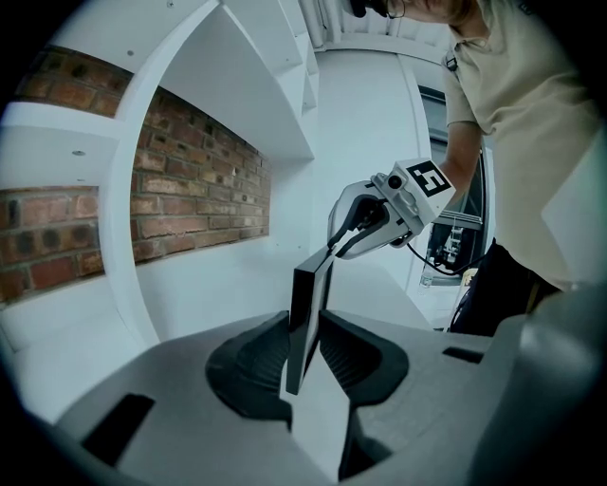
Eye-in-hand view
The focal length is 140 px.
What depth would a depth sensor at the camera report for the brick wall at (190,181)?
Answer: 37.8 cm.
Quick one: the surface at (363,219) or the surface at (350,329), which is farther out from the camera?
Answer: The surface at (363,219).
Does the surface at (399,230) lie beyond 6.8 cm of the camera?
Answer: Yes.
What depth would a depth sensor at the camera report for the surface at (210,273)?
Answer: 39.3 cm.
Please identify which of the surface at (180,309) and the surface at (321,372) is nearest the camera.
Answer: The surface at (321,372).
Find the distance between the surface at (330,121) and the camera.
Answer: 79.0 cm.
